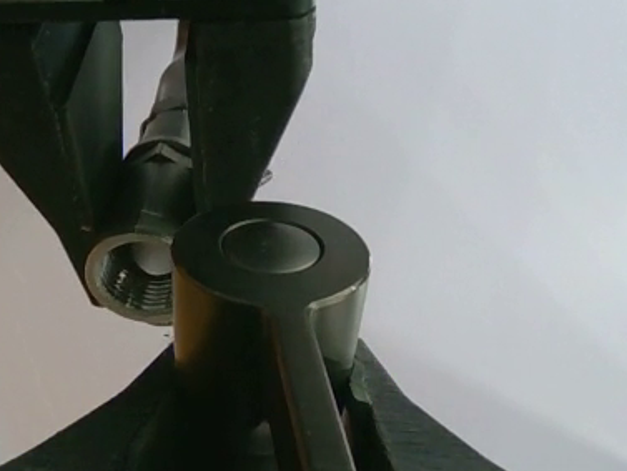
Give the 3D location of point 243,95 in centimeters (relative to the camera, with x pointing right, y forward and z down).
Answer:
(-1.3, 13.6, -2.6)

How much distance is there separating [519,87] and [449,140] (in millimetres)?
99

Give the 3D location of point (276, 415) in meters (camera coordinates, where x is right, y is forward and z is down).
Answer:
(-0.005, 0.089, 0.023)

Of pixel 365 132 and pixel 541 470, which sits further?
pixel 541 470

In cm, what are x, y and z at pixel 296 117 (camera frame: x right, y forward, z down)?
(-1.7, 75.1, -12.3)

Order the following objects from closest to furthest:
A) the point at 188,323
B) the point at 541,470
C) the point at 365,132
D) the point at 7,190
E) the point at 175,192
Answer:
the point at 188,323 < the point at 175,192 < the point at 7,190 < the point at 365,132 < the point at 541,470

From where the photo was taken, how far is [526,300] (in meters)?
0.819

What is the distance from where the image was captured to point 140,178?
173 mm

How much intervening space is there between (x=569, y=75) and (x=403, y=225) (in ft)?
0.826

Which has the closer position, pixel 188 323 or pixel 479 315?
pixel 188 323

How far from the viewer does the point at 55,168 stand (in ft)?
0.478

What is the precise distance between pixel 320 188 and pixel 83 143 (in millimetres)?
617

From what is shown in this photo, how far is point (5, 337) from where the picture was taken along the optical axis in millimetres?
713

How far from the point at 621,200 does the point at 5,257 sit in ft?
2.218

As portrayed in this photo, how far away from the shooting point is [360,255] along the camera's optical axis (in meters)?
0.108

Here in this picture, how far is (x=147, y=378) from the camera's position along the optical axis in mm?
115

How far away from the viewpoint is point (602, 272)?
834mm

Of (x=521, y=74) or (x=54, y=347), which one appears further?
(x=521, y=74)

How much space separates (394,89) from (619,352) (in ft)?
1.345

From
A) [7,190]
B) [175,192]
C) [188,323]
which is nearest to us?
[188,323]

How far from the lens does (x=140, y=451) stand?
0.085m

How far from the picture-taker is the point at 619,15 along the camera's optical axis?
31.91 inches

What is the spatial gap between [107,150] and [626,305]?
31.49 inches
